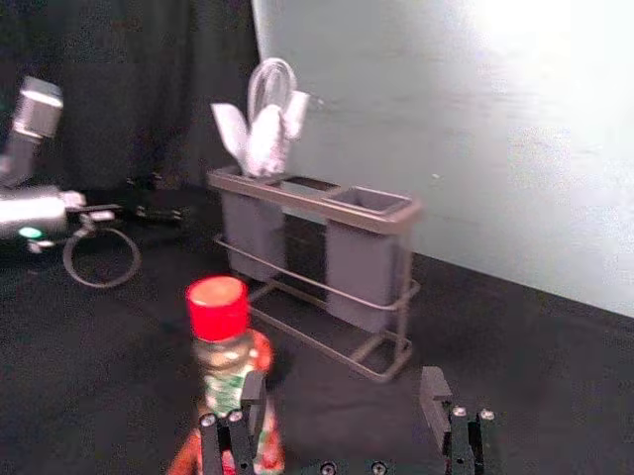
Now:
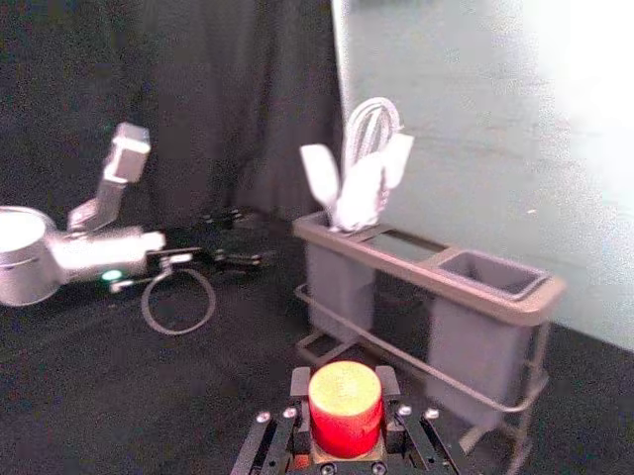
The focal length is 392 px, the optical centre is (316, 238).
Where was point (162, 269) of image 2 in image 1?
[83, 226]
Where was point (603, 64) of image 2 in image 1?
[483, 44]
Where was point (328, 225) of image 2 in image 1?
[240, 175]
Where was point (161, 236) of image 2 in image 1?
[81, 195]
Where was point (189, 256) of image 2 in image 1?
[110, 214]
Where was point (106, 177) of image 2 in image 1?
[17, 130]
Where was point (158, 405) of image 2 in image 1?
[86, 348]
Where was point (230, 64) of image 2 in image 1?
[147, 35]
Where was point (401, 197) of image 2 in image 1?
[323, 168]
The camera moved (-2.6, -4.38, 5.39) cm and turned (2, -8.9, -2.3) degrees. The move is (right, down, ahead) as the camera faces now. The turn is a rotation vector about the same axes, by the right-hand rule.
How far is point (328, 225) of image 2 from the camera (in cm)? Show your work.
Match in image 1: (240, 175)
Lens distortion: small
Corrected for the turn = (240, 175) rotated by (-2, 8.9, 2.3) degrees = (304, 188)
Parallax in y = 188 − 225 = -37 px
Pixels from centre = 188 − 238 = -50 px
Depth = (focal length × move down − pixels from centre × move ahead) ÷ parallax = (392 × (-4.38) − (-50) × 5.39) ÷ (-37) = (-1716.96 − (-269.5)) ÷ (-37) = -1447.46 ÷ (-37) = 39.1 cm
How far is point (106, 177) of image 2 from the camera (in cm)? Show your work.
Match in image 1: (17, 130)
Lens distortion: small
Corrected for the turn = (17, 130) rotated by (-2, 8.9, 2.3) degrees = (109, 145)
Parallax in y = 145 − 177 = -32 px
Pixels from centre = 145 − 238 = -93 px
Depth = (focal length × move down − pixels from centre × move ahead) ÷ parallax = (392 × (-4.38) − (-93) × 5.39) ÷ (-32) = (-1716.96 − (-501.27)) ÷ (-32) = -1215.69 ÷ (-32) = 38.0 cm
